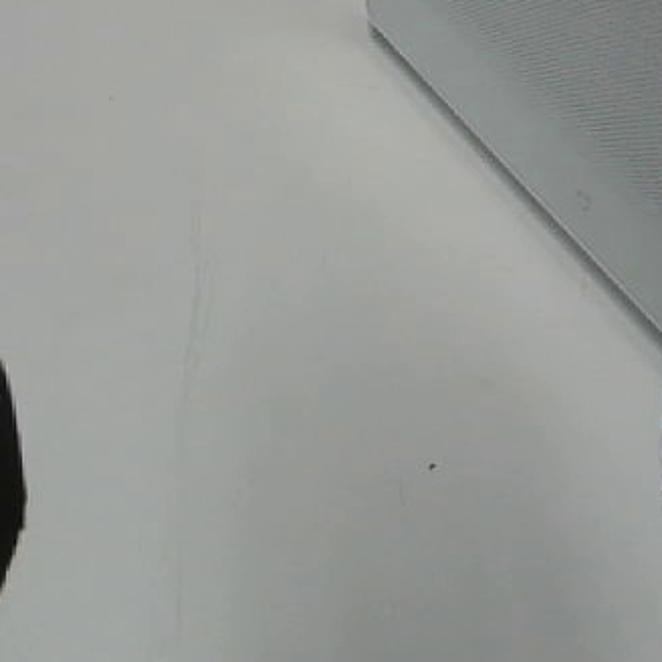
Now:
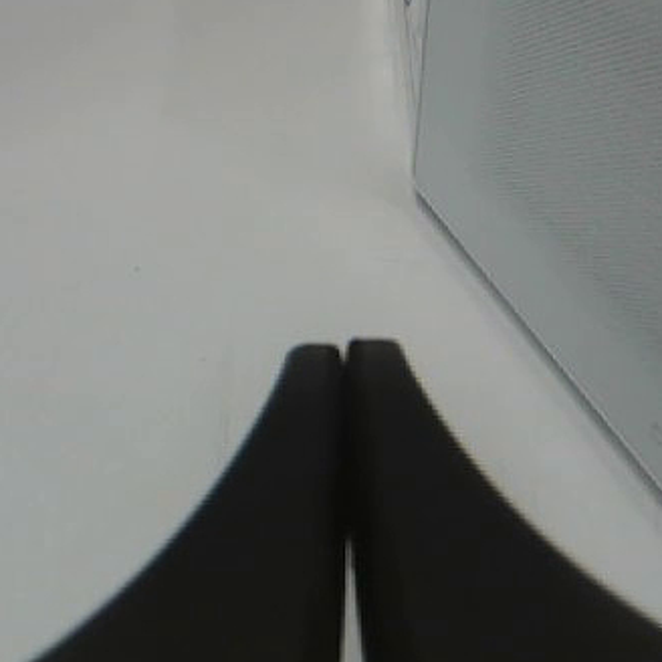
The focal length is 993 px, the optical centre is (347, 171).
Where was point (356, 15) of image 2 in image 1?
out of view
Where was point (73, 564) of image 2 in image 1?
[60, 335]
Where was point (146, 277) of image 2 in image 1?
[119, 106]
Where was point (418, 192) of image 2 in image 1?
[372, 25]
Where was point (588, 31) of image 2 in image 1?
out of view
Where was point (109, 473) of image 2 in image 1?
[91, 264]
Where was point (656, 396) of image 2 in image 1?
[581, 170]
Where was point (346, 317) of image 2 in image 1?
[305, 135]
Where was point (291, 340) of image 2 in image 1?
[255, 154]
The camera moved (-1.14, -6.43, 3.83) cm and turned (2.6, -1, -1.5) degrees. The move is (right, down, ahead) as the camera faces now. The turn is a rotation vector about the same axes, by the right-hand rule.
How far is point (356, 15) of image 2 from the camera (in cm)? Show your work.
In image 1: out of view, so can't triangulate
Depth ≈ 62.7 cm
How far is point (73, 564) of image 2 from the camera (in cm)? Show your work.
In image 1: (60, 335)
Lens distortion: small
Corrected for the turn = (60, 335) rotated by (-2.6, 1, 1.5) degrees = (72, 373)
Shift in y = 373 - 564 = -191 px
Pixels from centre = 373 - 171 = 202 px
Depth = (focal length × move down - pixels from centre × move ahead) / shift = (993 × (-6.43) - 202 × 3.83) / (-191) = (-6384.99 - 773.66) / (-191) = -7158.65 / (-191) = 37.5 cm
